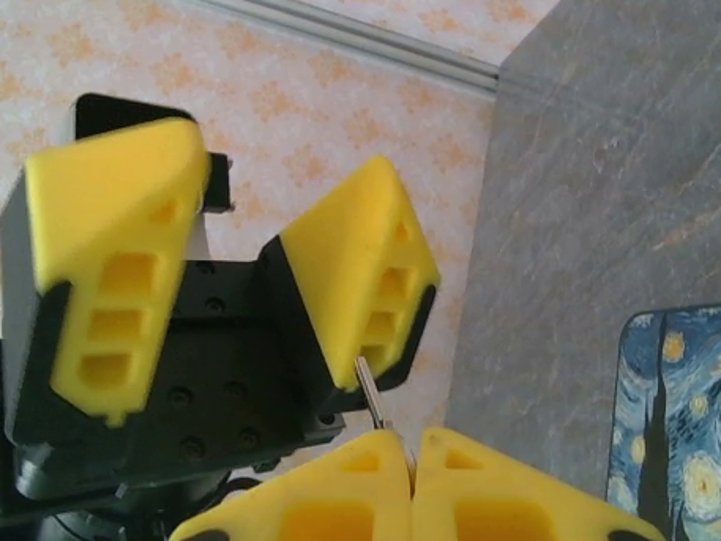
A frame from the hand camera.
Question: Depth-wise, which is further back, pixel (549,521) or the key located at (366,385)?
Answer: The key located at (366,385).

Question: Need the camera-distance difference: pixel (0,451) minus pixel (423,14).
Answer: -60.1 cm.

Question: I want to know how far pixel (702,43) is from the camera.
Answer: 38.1 cm.

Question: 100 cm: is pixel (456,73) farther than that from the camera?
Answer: No.

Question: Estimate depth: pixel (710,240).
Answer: 34.1 cm.

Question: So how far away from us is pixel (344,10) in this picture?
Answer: 79.1 cm.

